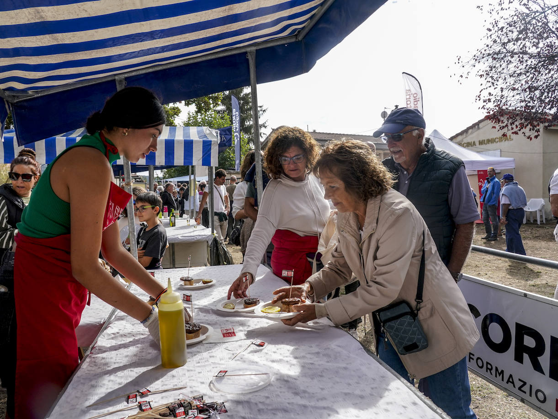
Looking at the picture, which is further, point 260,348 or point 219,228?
point 219,228

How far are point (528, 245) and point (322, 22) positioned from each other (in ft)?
35.4

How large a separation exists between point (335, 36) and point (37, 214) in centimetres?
223

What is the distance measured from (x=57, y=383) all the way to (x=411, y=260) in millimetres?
1415

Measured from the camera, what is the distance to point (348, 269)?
201 centimetres

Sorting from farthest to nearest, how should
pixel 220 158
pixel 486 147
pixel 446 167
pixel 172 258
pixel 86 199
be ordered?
1. pixel 220 158
2. pixel 486 147
3. pixel 172 258
4. pixel 446 167
5. pixel 86 199

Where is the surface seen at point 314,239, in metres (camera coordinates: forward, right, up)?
(2.52, 0.24, -0.21)

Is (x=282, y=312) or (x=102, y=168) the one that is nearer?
(x=102, y=168)

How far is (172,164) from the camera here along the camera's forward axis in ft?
21.6

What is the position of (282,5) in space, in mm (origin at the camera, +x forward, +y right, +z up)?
(2304, 22, 1273)

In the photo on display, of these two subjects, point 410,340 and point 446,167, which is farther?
point 446,167

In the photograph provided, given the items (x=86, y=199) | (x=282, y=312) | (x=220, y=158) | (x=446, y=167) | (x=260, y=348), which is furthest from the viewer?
(x=220, y=158)

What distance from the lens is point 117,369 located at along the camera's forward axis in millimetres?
1260

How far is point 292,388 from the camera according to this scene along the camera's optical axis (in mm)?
1135

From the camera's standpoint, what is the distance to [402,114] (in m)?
2.60

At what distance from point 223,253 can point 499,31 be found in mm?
8624

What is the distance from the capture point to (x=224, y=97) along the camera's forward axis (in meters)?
35.0

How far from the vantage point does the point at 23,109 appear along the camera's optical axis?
314 cm

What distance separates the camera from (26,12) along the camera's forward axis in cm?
176

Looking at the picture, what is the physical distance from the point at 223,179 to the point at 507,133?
1689 cm

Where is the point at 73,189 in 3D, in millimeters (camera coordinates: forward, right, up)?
(1221, -690, 67)

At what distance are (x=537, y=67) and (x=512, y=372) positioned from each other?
8.90m

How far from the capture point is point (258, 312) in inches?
70.8
